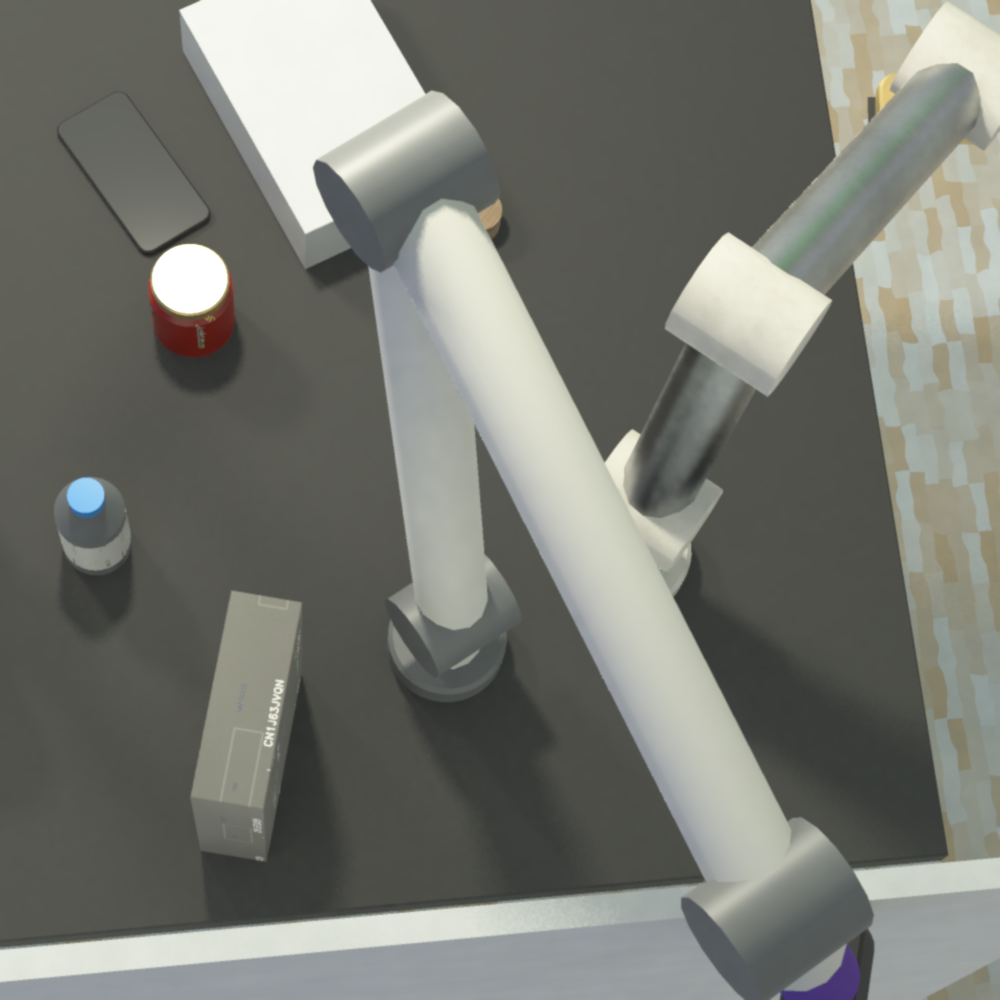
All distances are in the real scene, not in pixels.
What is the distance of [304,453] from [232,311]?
13.9 centimetres

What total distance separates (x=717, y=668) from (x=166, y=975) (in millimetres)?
691

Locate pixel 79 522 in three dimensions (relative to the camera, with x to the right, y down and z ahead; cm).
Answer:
(-34.6, 1.8, 205.1)

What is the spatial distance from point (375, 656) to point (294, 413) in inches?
9.18

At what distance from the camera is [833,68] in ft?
11.15

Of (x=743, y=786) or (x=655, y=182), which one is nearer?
(x=743, y=786)

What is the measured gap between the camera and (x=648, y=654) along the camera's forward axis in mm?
1449

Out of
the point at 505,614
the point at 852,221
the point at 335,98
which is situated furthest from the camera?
the point at 335,98

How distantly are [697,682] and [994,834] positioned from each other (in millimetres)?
1725

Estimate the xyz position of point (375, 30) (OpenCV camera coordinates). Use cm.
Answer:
(-11.2, -42.3, 225.1)

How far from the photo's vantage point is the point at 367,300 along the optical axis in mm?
2251

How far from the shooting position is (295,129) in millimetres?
2214

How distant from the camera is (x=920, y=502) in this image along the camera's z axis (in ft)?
10.53

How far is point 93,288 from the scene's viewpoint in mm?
2234

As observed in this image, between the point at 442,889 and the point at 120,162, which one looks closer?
the point at 442,889

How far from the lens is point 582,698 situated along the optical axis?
2149 millimetres

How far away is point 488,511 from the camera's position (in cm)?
219.6
